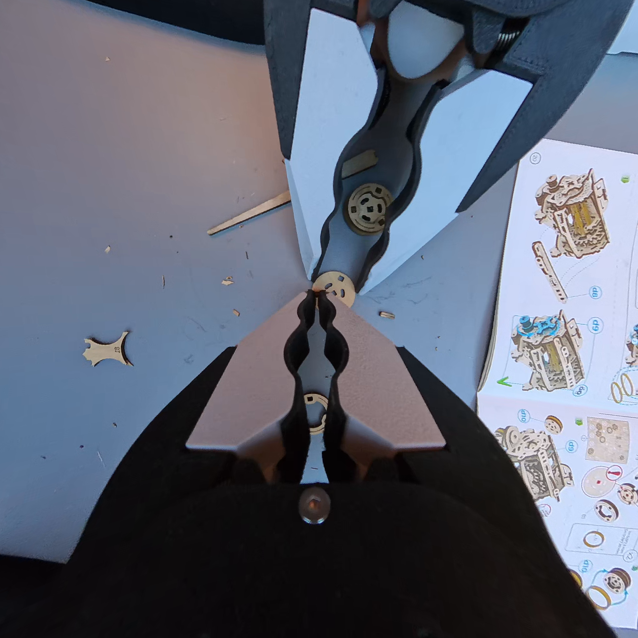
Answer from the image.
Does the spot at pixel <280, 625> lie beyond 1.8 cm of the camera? yes
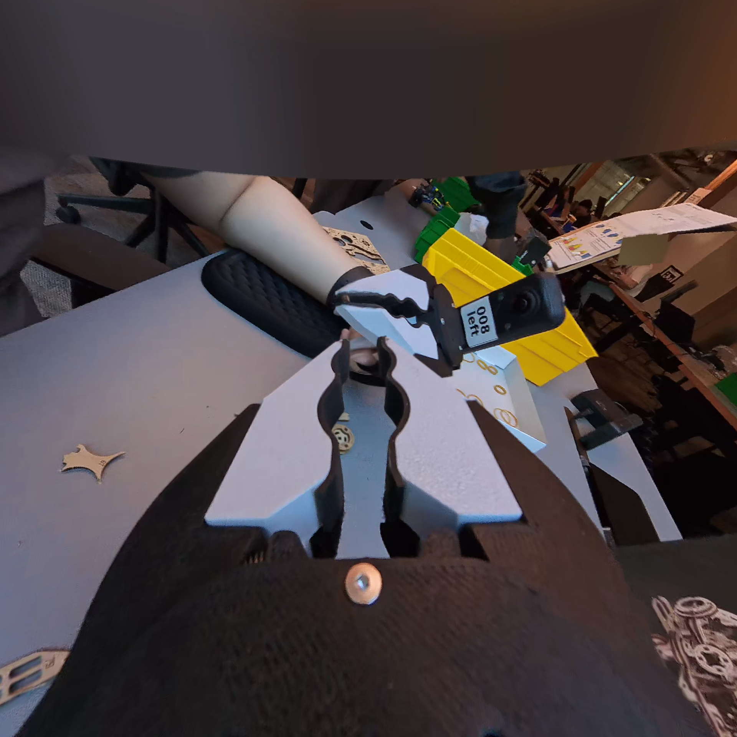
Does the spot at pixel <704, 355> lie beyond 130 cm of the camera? yes
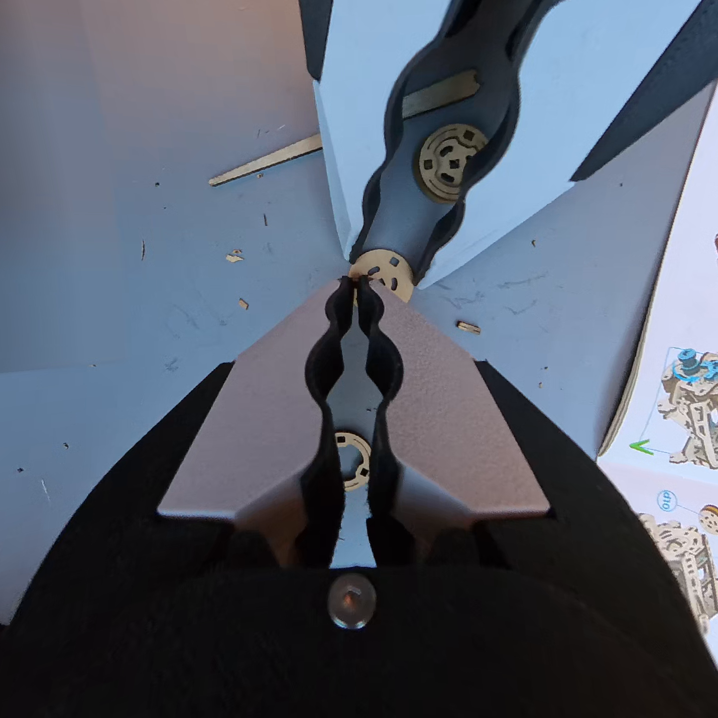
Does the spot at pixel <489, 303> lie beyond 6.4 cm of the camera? yes
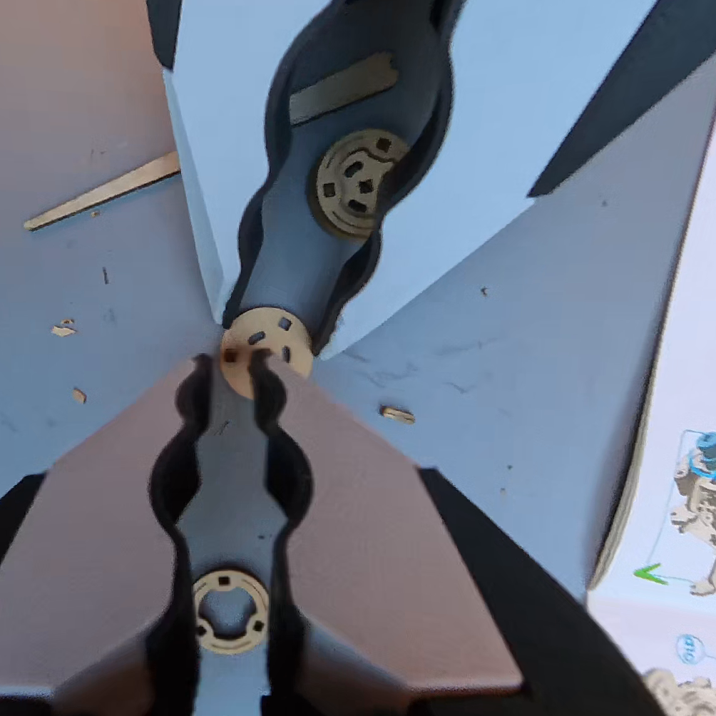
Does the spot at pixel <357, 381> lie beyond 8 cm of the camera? yes
